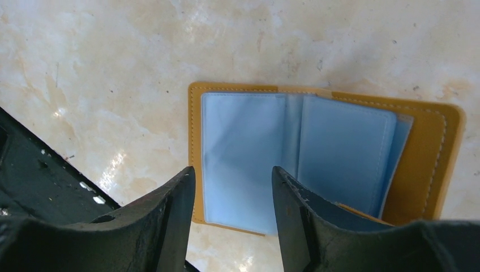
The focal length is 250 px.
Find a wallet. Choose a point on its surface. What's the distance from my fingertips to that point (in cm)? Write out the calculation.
Where the fingertips would meet: at (233, 171), depth: about 14.9 cm
Wallet: at (365, 147), depth: about 13.5 cm
Forward = object depth - fingertip depth = 13.5 - 14.9 = -1.4 cm
Right of the fingertips: about 7.4 cm
Down from the fingertips: about -1.5 cm
Distance = sqrt(forward^2 + right^2 + down^2) = sqrt((-1.4)^2 + 7.4^2 + (-1.5)^2) = 7.7 cm
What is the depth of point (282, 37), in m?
0.146
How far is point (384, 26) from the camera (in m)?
0.133
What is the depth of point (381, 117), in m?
0.130
